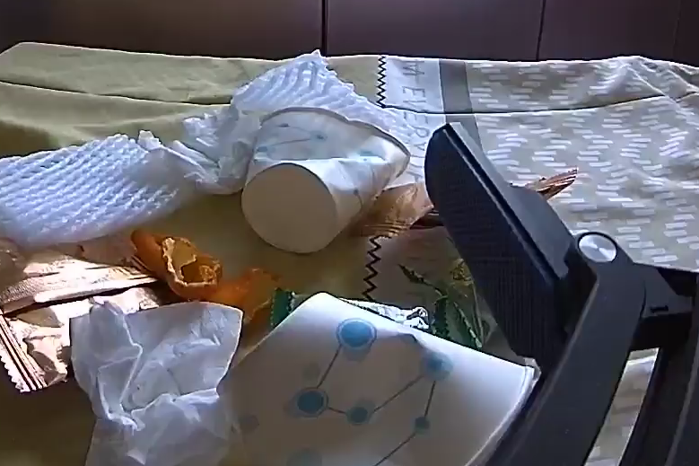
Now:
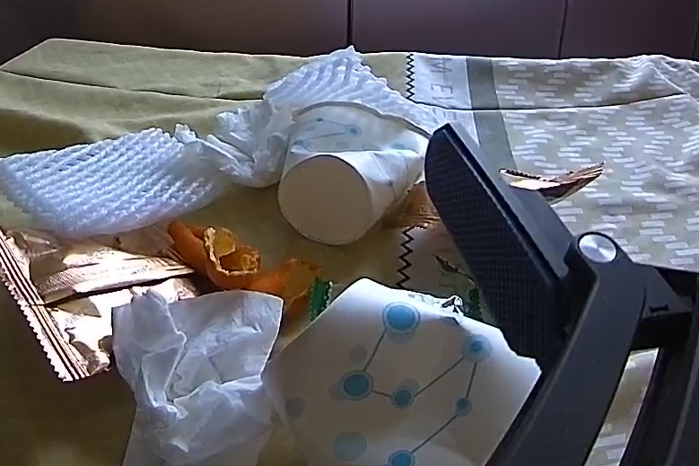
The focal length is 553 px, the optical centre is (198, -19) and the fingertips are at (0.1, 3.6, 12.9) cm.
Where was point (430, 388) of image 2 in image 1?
[387, 405]
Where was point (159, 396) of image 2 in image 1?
[114, 408]
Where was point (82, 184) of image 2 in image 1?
[43, 192]
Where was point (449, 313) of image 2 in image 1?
[408, 329]
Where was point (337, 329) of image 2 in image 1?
[290, 346]
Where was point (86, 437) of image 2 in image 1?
[45, 447]
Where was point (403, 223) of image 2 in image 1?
[370, 231]
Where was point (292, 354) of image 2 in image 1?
[245, 370]
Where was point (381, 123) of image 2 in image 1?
[348, 129]
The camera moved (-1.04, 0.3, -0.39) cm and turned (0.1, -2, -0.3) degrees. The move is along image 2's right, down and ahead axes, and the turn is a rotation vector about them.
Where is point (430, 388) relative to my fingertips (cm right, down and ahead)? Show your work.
Match in image 1: (387, 405)
Lens distortion: too large to triangulate
Depth by eye ≈ 11.8 cm
Right of the camera ≈ 6.8 cm
Down from the camera ≈ 11.9 cm
Offset = (right, down, depth) − fingertips = (6.8, 11.9, 11.8) − (0.1, 3.6, 12.9) = (6.7, 8.3, -1.1) cm
Between the fingers? no
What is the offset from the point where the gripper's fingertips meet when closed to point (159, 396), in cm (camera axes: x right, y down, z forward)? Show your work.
Match in image 1: (114, 408)
Lens distortion: too large to triangulate
Depth by eye ≈ 14.7 cm
Right of the camera ≈ -1.3 cm
Down from the camera ≈ 14.0 cm
Offset = (right, down, depth) − fingertips = (-1.3, 14.0, 14.7) − (0.1, 3.6, 12.9) = (-1.4, 10.4, 1.8) cm
Between the fingers? no
